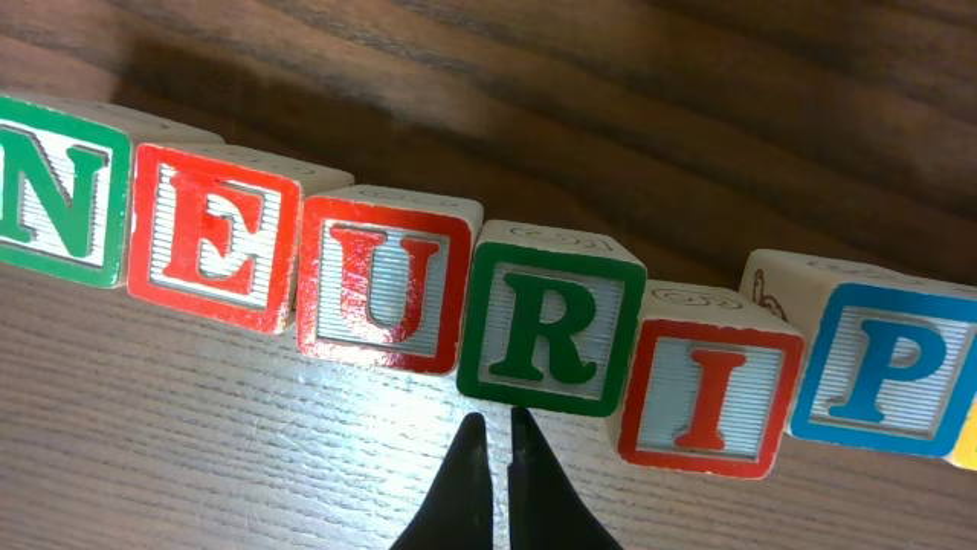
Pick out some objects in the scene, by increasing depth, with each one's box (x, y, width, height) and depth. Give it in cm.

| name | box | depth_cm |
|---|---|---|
| wooden alphabet block | [740, 251, 237, 206] | 8.6 |
| wooden alphabet block | [0, 92, 223, 195] | 8.6 |
| wooden alphabet block | [456, 222, 190, 195] | 8.7 |
| wooden alphabet block | [128, 144, 225, 191] | 8.7 |
| wooden alphabet block | [298, 185, 184, 189] | 8.8 |
| wooden alphabet block | [609, 281, 195, 197] | 8.8 |

